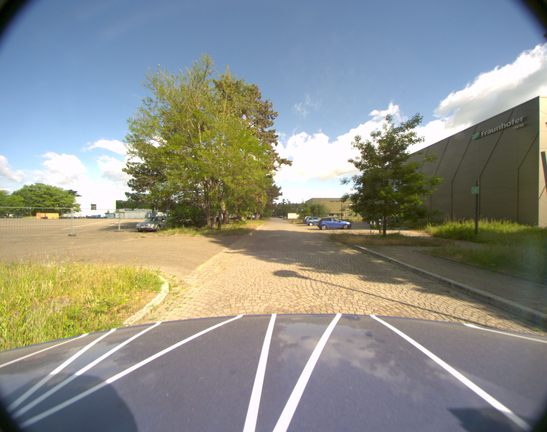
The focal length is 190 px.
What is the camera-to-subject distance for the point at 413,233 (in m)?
17.2

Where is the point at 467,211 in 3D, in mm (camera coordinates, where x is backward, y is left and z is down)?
(-18943, -19010, -650)

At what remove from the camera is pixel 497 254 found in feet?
18.0

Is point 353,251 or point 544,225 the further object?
point 544,225

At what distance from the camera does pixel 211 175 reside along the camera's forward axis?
14.1m

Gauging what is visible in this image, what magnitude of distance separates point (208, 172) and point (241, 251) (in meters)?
7.05

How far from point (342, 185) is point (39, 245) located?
1738 centimetres

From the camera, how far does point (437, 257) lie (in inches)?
274

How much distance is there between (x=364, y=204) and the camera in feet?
41.4

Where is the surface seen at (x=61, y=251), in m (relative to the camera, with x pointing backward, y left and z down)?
(-8.67, 9.62, 1.52)

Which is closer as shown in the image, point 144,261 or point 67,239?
point 144,261

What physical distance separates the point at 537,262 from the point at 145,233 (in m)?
21.9

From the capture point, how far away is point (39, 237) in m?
13.5

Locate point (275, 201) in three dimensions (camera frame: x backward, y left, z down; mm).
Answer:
(-56628, -216, -4758)

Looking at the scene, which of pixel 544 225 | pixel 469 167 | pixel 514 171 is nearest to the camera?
pixel 544 225

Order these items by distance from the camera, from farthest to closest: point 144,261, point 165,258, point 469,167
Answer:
1. point 469,167
2. point 165,258
3. point 144,261

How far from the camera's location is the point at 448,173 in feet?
69.0

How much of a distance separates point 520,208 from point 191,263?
2348cm

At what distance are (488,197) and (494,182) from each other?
1.30 metres

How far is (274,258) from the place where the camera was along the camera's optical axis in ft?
24.7

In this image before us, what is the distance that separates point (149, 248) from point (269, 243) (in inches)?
247

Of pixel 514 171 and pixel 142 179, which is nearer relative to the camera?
pixel 514 171

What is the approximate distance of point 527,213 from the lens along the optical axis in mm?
14367
